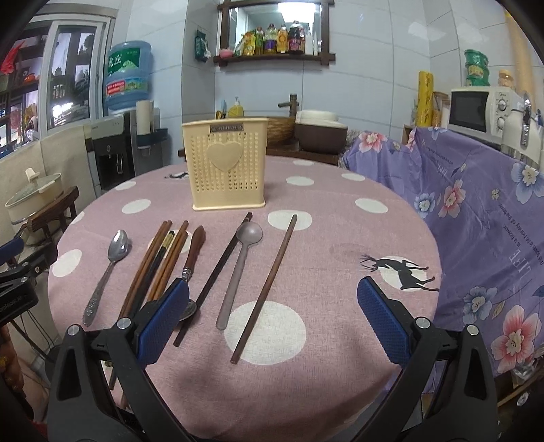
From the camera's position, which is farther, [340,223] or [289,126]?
[289,126]

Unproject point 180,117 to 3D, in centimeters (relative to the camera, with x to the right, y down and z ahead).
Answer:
(-48.7, -53.9, 92.9)

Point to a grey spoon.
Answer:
[240, 265]

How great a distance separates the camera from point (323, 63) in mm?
972

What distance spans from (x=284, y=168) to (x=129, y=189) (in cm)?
44.8

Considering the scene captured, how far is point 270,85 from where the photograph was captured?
3.688 feet

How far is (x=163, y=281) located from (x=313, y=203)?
292mm

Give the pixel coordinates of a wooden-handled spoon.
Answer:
[192,258]

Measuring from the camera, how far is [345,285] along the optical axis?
0.684ft

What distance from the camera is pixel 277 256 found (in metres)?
0.250

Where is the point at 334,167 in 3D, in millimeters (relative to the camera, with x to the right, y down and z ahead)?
(199, -167, 643)

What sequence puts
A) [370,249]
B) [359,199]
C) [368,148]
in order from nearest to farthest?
[370,249] < [359,199] < [368,148]

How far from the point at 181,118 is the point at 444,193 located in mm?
1281

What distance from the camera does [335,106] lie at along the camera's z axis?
112.1 centimetres

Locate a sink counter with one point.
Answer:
[309, 155]

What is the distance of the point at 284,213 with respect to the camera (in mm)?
351

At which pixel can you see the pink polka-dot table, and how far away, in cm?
[340, 218], 34.1 cm

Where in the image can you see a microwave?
(476, 109)

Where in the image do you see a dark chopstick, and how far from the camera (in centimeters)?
[216,273], 22.0 centimeters

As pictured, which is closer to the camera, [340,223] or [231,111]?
[340,223]

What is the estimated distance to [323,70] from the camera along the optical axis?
1.017 m

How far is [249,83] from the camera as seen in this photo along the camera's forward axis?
3.722 feet

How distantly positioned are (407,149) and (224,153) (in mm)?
870
